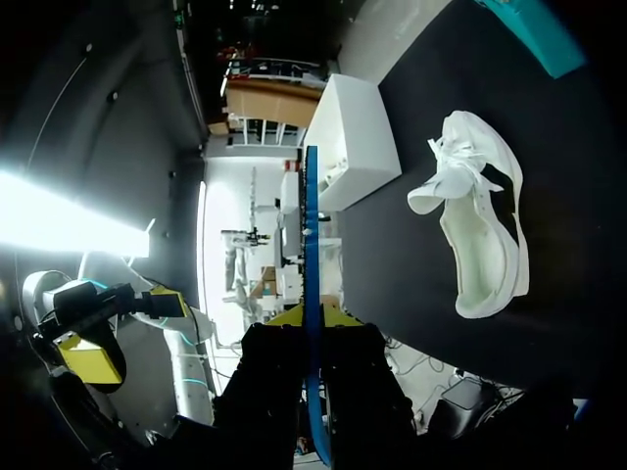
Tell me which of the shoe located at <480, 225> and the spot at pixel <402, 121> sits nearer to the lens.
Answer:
The shoe located at <480, 225>.
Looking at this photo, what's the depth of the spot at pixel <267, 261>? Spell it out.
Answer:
Four hundred forty-four centimetres.
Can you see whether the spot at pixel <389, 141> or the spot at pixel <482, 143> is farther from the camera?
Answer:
The spot at pixel <389, 141>.
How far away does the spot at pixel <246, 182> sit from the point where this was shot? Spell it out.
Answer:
Four hundred eighty-nine centimetres.
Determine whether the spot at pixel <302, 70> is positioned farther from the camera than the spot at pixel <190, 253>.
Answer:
No.
